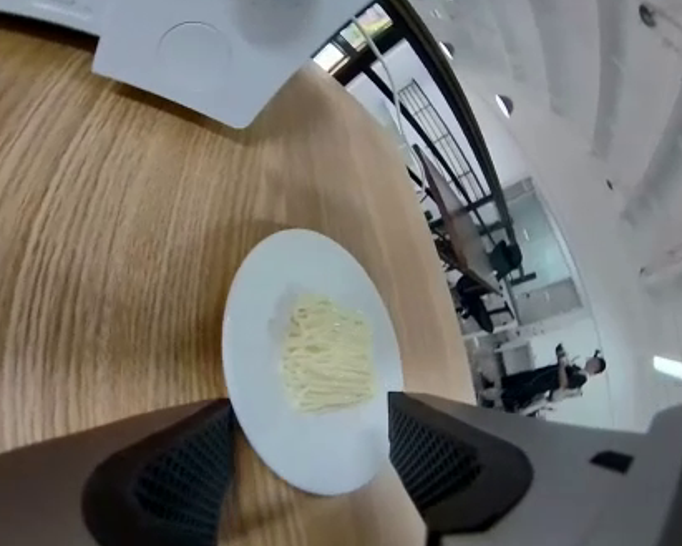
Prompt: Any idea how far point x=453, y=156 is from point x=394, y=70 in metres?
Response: ~3.19 metres.

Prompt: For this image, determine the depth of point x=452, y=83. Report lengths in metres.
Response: ~0.83 metres.

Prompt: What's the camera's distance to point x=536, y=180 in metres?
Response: ~4.45 metres.

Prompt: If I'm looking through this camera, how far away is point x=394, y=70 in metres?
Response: ~6.00 metres.

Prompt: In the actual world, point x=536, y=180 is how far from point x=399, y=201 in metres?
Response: ~6.00 metres.

